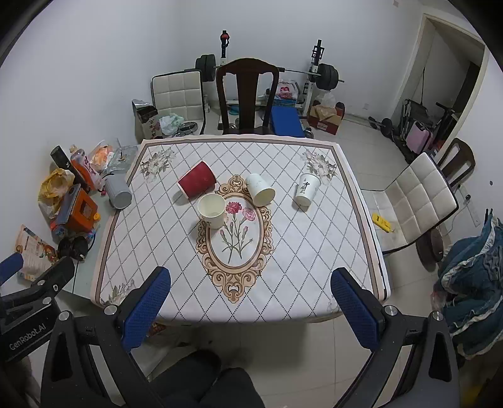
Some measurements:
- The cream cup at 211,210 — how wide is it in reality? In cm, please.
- 7.4 cm.
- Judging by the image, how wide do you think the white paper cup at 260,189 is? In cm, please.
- 6.4 cm.
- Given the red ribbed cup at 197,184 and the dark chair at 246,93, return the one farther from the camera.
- The dark chair.
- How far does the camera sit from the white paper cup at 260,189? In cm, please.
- 55.0 cm.
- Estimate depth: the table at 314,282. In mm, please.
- 479 mm.
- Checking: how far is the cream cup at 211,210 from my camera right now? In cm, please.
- 50.3 cm.
